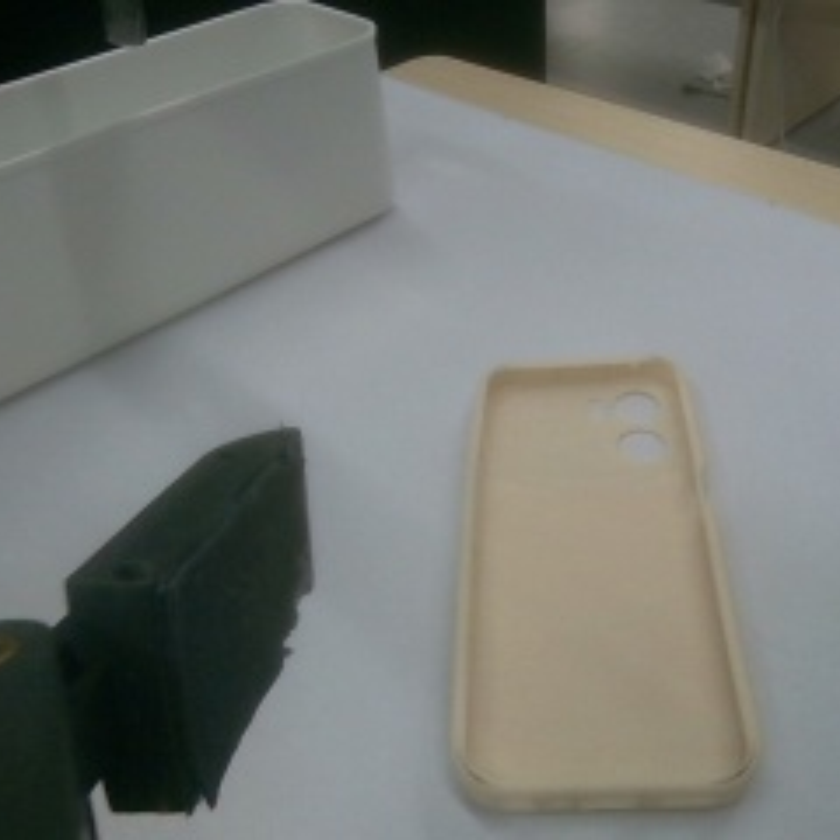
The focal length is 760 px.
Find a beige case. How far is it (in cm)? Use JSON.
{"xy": [603, 712], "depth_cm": 21.2}
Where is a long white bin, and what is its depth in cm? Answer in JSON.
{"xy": [19, 218], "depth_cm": 29.7}
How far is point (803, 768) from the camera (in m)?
0.198
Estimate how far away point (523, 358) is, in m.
0.325
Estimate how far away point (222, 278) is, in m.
0.370
